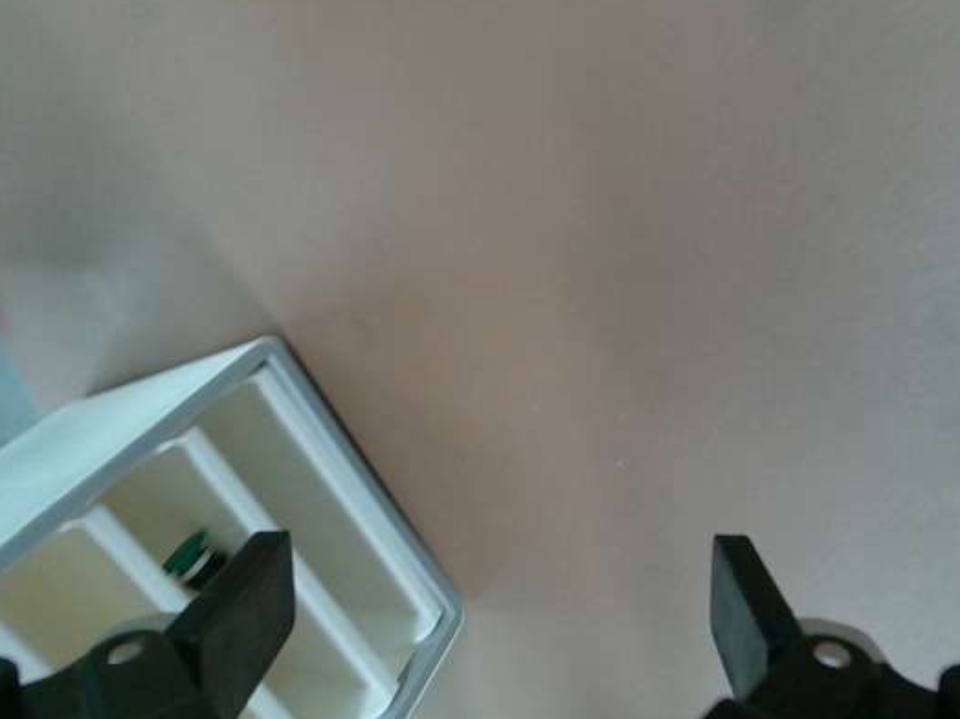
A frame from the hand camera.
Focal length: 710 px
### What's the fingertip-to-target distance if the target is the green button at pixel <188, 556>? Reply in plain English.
It measures 438mm.

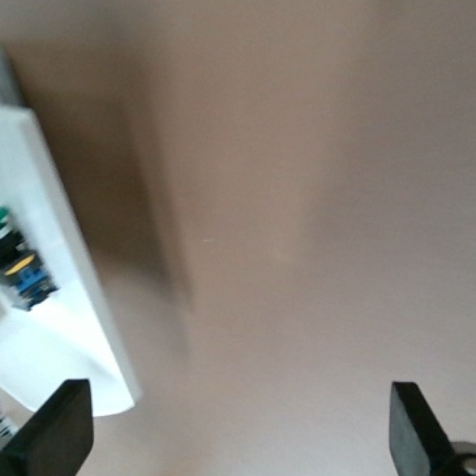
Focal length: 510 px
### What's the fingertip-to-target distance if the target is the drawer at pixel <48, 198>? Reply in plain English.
It measures 235mm.

